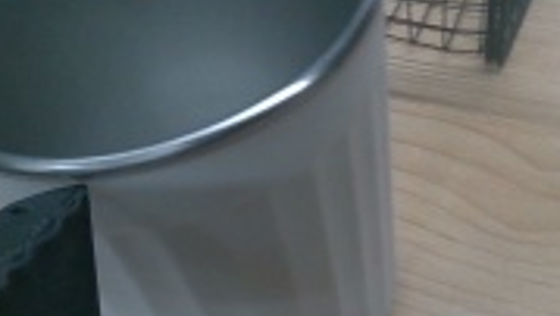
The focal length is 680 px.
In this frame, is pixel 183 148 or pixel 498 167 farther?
pixel 498 167

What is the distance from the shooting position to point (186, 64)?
0.567 feet

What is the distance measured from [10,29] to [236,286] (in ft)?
0.246

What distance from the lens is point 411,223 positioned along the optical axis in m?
0.204

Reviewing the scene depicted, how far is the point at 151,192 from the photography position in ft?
0.341

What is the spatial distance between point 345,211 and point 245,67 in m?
0.058

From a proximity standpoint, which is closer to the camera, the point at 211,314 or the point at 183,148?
the point at 183,148

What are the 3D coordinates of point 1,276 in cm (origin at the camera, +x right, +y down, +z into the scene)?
(-2.8, 1.2, 6.9)

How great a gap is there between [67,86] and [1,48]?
0.71 inches

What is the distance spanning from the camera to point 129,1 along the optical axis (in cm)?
16.4

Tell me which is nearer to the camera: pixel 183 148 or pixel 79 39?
pixel 183 148

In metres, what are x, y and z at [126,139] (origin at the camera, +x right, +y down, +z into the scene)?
(-0.038, -0.005, 0.171)

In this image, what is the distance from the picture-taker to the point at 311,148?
111 millimetres

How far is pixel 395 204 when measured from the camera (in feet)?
0.690

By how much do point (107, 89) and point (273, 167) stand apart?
74mm

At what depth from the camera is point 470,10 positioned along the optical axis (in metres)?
0.269

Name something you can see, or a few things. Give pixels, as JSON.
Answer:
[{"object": "mug", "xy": [179, 142]}]

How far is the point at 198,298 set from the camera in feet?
0.412
